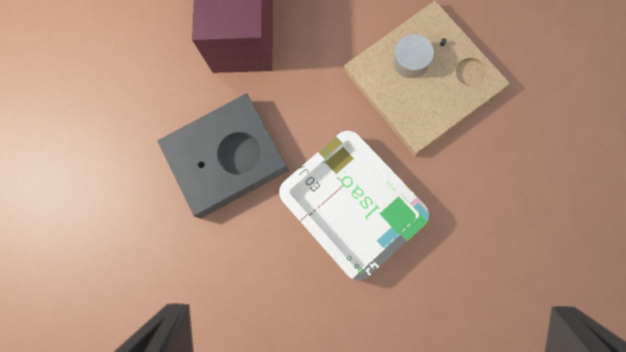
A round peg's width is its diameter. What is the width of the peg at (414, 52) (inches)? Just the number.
1.2

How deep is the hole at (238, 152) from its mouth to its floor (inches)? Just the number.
0.5

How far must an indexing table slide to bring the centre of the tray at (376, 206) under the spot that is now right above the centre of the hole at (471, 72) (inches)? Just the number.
5.9

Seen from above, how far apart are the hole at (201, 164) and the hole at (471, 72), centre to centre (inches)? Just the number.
9.3

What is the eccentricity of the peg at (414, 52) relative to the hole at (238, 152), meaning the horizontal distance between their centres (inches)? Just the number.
6.5

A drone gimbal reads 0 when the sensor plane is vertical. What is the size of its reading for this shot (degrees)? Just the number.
78

